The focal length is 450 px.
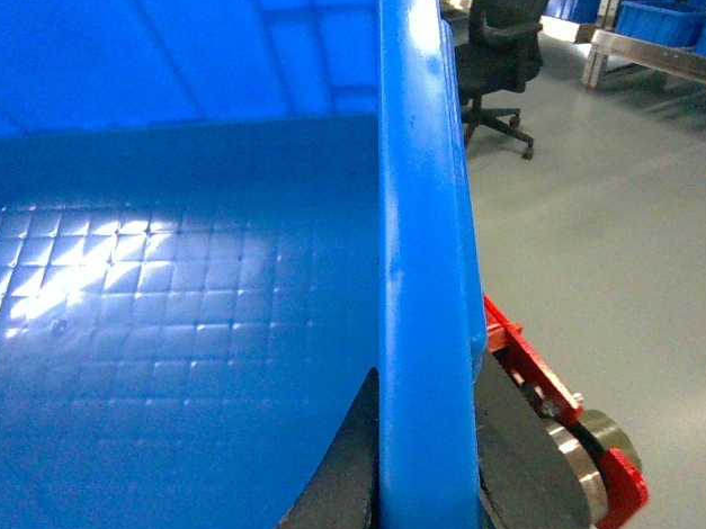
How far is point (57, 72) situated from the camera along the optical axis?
28.6 centimetres

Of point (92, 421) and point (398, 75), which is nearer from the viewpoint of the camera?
point (398, 75)

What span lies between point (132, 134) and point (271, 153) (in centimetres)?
10.7

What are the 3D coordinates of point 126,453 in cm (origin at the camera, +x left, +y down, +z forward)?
(11.8, 9.9, 23.5)

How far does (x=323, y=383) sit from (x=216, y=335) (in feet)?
0.230

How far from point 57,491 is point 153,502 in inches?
2.16

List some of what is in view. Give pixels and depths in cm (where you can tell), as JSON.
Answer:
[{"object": "black office chair", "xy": [500, 61]}, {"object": "metal wheel", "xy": [578, 455], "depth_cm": 37.7}]

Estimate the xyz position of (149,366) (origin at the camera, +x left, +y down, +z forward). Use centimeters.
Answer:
(11.3, 5.7, 25.1)

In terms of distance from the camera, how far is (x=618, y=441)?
37.1 cm

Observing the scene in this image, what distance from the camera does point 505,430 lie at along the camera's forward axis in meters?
0.354

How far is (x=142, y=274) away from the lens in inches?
11.03

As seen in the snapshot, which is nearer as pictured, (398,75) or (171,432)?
(398,75)

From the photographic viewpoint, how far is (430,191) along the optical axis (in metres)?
0.089

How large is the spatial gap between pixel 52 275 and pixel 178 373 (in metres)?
0.116

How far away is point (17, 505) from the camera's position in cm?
23.4

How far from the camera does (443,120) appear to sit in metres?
0.098

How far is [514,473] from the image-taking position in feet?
0.223

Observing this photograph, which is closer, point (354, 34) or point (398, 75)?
point (398, 75)
